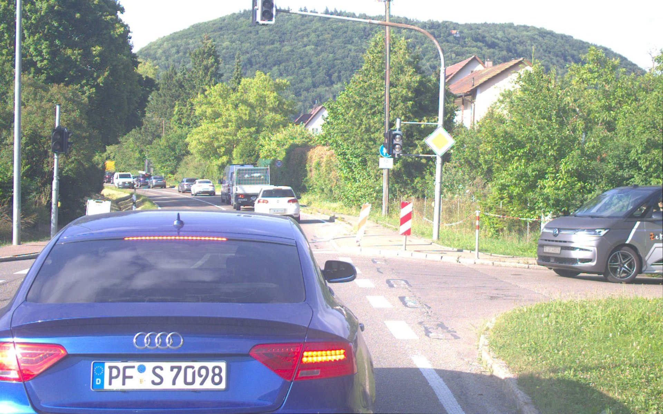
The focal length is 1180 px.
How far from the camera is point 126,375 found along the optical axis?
461cm

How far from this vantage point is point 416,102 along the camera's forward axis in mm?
52189

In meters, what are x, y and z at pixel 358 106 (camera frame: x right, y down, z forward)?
(1.37, -4.45, 54.89)

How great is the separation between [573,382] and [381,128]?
44875 millimetres

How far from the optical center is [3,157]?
130ft

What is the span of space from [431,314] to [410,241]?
1659 centimetres

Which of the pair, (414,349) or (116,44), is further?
(116,44)

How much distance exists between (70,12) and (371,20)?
41.5 metres

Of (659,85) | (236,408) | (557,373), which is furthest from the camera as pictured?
(659,85)

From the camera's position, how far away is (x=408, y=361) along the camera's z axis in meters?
10.5

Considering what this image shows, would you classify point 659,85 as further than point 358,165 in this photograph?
No

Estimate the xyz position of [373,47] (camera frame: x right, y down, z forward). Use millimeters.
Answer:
(2055, -7128, 54556)

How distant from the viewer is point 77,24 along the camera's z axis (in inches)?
2707

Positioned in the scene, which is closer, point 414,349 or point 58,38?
point 414,349

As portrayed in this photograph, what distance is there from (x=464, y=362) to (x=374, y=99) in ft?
142

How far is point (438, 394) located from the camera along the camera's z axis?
878 centimetres

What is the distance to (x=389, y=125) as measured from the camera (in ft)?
173

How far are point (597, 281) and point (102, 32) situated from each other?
5380 centimetres

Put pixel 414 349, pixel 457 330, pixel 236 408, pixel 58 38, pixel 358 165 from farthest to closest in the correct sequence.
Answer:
1. pixel 58 38
2. pixel 358 165
3. pixel 457 330
4. pixel 414 349
5. pixel 236 408

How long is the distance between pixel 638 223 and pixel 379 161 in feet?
103

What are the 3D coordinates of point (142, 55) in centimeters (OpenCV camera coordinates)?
(-1144, -899, 7258)

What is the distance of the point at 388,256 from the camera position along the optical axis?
2600 centimetres

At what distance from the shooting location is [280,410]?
4.57 metres
